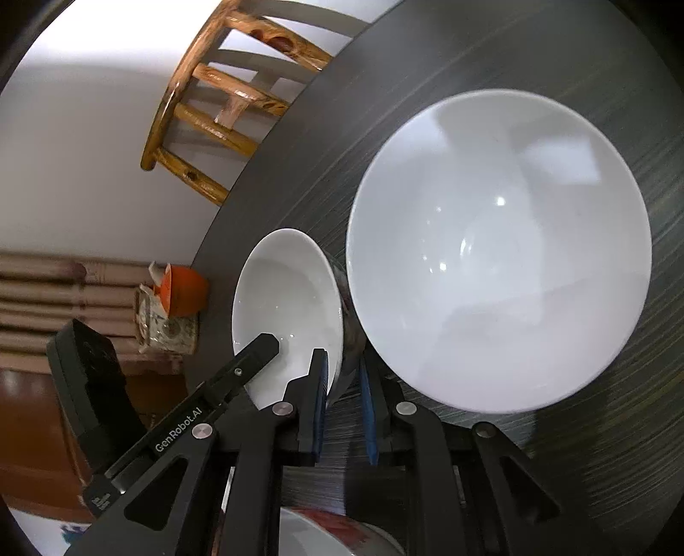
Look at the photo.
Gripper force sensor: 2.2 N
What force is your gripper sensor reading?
2.2 N
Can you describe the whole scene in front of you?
White bowls sit on a dark wood-grain table, with a black gripper reaching in from the bottom of the view. A wooden chair stands by the far side of the table, and a small orange object is near the table's edge. A pale wall and pinkish curtains are in the background.
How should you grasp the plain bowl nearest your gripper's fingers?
Gently pinch its rim.
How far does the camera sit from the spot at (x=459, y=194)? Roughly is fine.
100 millimeters.
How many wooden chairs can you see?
One wooden chair.
